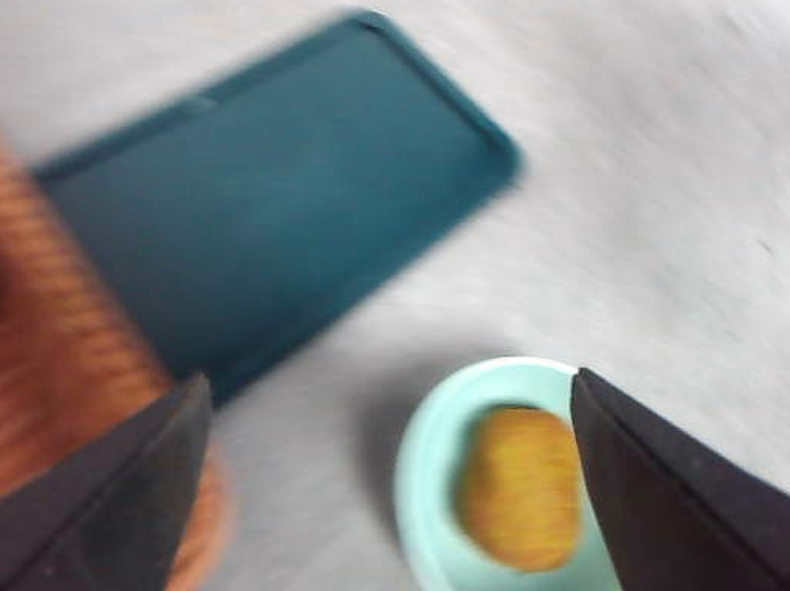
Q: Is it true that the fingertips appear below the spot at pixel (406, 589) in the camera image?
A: No.
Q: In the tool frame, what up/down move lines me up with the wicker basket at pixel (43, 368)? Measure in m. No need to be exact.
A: You'd move 0.10 m down.
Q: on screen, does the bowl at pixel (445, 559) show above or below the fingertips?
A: In the shot, the bowl at pixel (445, 559) is below the fingertips.
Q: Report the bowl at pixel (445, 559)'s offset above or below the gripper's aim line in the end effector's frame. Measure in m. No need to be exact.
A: Move the gripper 0.19 m down.
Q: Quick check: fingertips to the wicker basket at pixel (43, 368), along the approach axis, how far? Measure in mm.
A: 166 mm or so.
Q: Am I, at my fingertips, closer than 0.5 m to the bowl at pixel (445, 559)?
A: yes
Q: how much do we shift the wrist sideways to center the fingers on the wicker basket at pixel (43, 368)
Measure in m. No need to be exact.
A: That's 0.16 m to the left.
